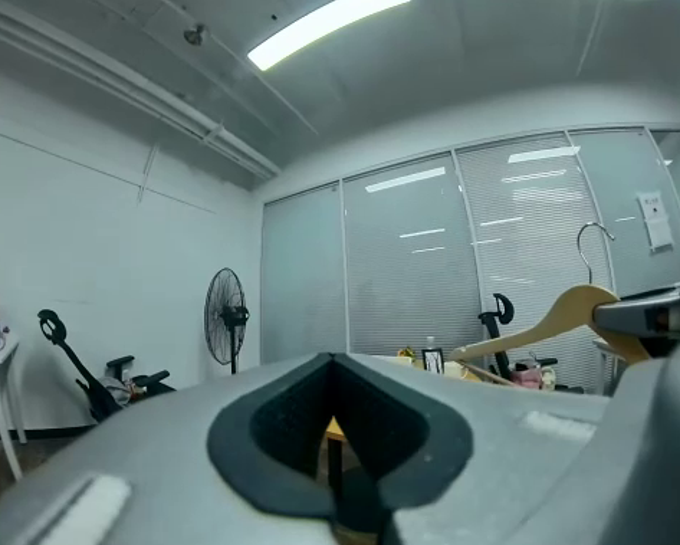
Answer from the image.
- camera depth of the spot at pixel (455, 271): 59.5in.
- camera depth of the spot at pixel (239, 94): 65.4in.
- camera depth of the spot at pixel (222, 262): 82.1in.
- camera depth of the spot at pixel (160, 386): 48.0in.
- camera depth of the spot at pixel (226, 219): 85.4in.
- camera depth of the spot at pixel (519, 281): 51.2in.
